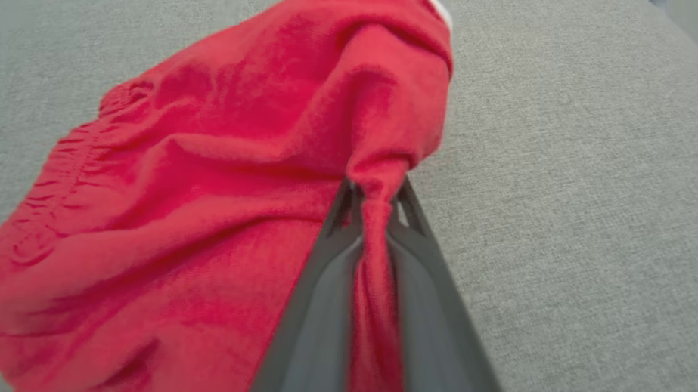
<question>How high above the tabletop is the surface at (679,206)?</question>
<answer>Its height is 0.0 cm.</answer>
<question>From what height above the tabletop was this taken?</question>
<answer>It's 15.9 cm up.</answer>
